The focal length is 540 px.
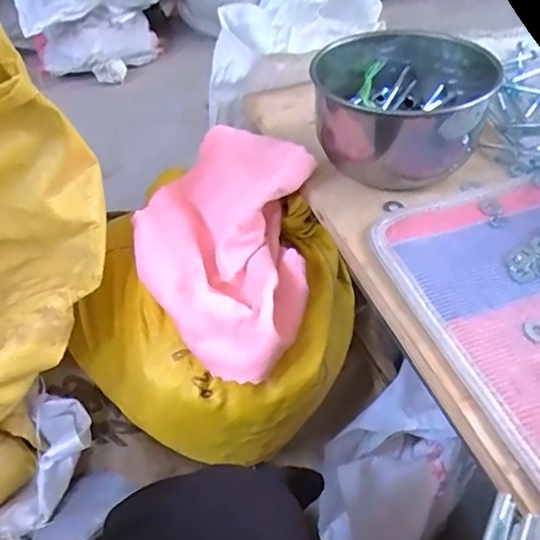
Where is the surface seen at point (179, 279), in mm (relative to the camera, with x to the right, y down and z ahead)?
(-82, 8, 489)

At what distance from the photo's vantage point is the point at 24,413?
537mm

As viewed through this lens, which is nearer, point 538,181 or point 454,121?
point 454,121

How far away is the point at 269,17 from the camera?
66.0 centimetres

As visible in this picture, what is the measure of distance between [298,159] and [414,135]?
107 millimetres

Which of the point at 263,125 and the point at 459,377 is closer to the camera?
the point at 459,377

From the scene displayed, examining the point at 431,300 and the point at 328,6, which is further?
the point at 328,6

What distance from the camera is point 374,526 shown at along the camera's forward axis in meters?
0.560

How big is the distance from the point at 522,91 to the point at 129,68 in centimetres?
196.8

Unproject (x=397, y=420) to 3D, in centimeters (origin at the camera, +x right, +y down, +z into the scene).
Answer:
(12.3, 14.5, 51.9)

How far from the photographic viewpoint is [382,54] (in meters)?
0.550

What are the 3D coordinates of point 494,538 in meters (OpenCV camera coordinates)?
(0.110, 0.131, 0.263)

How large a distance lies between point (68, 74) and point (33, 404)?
1.899 metres

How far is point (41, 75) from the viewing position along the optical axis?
233.8cm

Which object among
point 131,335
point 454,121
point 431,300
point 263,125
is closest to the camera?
point 431,300

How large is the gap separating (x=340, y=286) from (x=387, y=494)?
0.754ft

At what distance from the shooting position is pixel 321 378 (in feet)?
1.607

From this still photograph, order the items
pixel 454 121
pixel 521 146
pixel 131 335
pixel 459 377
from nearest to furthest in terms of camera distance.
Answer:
1. pixel 459 377
2. pixel 454 121
3. pixel 131 335
4. pixel 521 146

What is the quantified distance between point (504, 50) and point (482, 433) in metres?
0.600

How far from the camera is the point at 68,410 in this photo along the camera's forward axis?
528 mm

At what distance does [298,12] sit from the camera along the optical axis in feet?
2.152

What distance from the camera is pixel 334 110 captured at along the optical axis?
513 millimetres

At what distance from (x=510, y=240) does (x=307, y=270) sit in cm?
18.1
